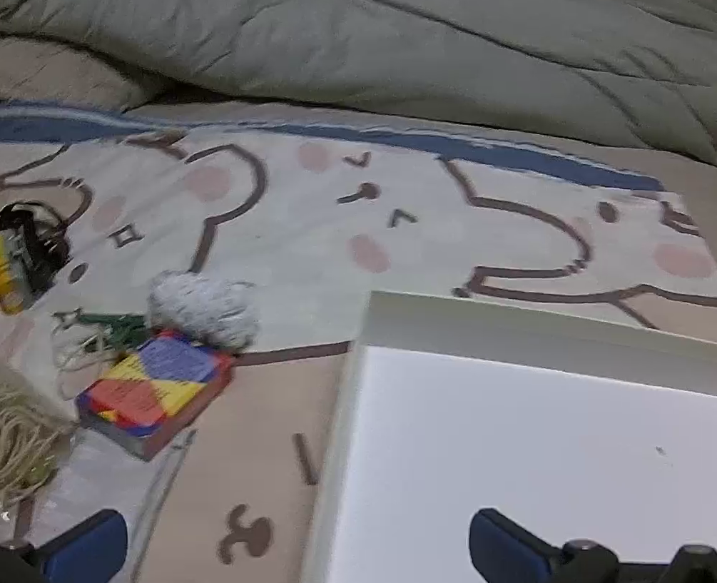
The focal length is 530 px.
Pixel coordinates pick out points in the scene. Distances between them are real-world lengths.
[INFO] the point at (439, 494) / the point at (243, 444) distance: 0.119 meters
[INFO] measured distance the point at (294, 543) to the point at (532, 508): 0.137 meters
[INFO] the point at (103, 234) vs the point at (182, 483) depth delta: 0.173 meters
[INFO] the point at (439, 494) distance from viewpoint: 0.281 meters
[INFO] the point at (294, 543) depth from viewpoint: 0.255 meters
